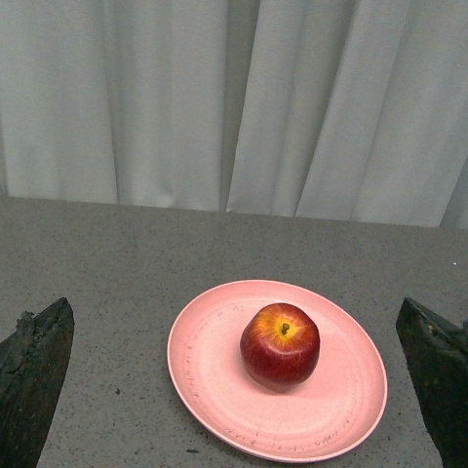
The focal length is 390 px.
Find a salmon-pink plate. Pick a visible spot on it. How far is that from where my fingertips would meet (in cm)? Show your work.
Where the fingertips would meet: at (234, 310), depth ≈ 10.2 cm
Salmon-pink plate: at (316, 421), depth ≈ 37.3 cm
Forward = object depth − fingertip depth = 37.3 − 10.2 = 27.1 cm
Right of the fingertips ≈ 10.7 cm
Down from the fingertips ≈ 15.7 cm
Distance = √(forward² + right² + down²) = √(27.1² + 10.7² + 15.7²) = 33.1 cm
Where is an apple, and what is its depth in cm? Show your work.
Location: (279, 345)
Edge pixels: (255, 380), (306, 313)
Apparent size = √((306 − 255)² + (380 − 313)²) = 84 px
Real size ≈ 8.3 cm
Depth = focal length × real size / apparent size = 390 × 8.3 / 84 = 38.5 cm
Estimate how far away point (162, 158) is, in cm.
68.7
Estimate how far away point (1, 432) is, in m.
0.069
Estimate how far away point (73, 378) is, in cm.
40.7
